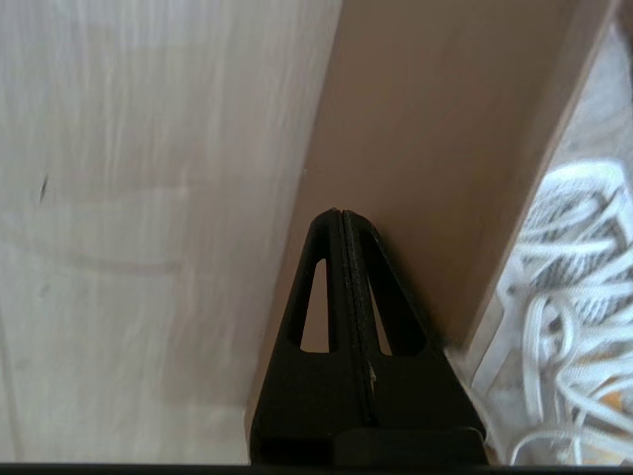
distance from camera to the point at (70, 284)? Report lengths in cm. It's about 21.0 cm away.
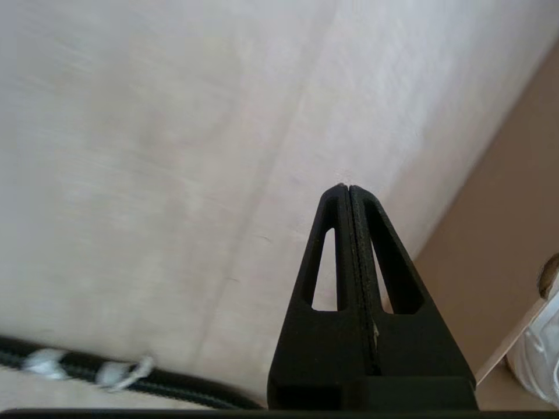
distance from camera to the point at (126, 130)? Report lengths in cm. It's about 27.9 cm away.
